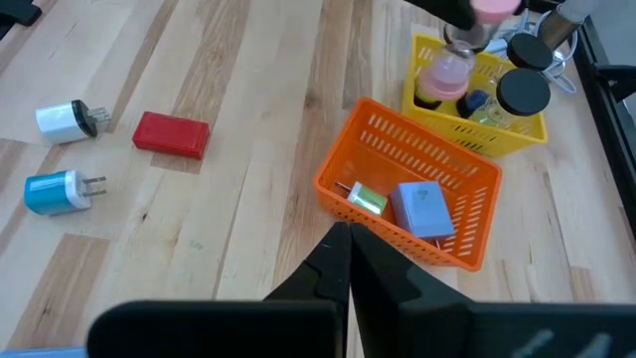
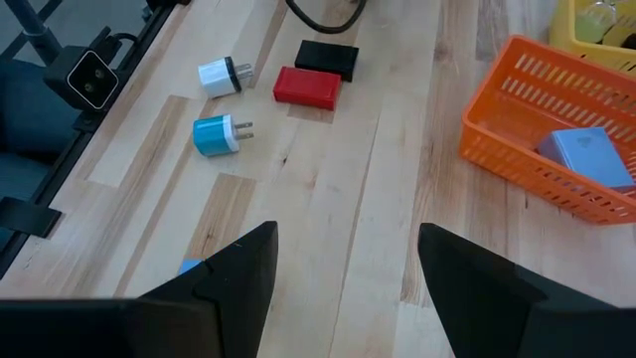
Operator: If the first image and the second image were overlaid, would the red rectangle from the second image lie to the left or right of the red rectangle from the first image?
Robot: right
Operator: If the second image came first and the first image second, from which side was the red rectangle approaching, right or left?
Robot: right
